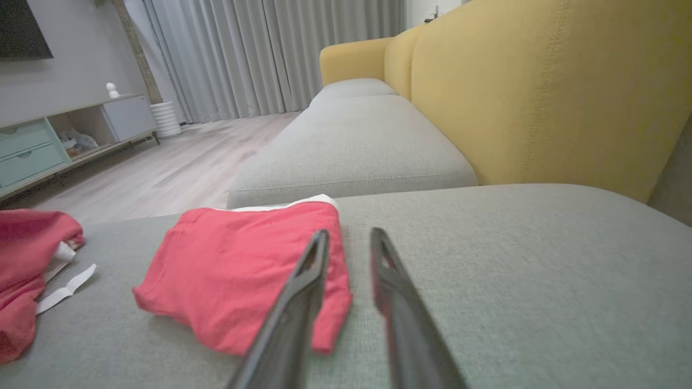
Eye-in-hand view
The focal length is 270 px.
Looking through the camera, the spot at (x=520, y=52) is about 45.2 cm away.
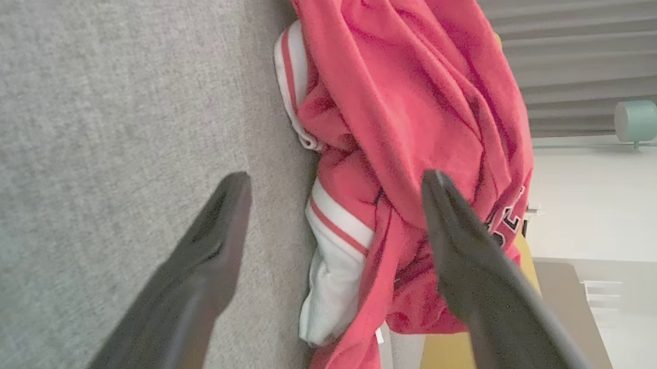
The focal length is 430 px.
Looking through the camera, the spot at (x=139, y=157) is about 14.0 cm away.
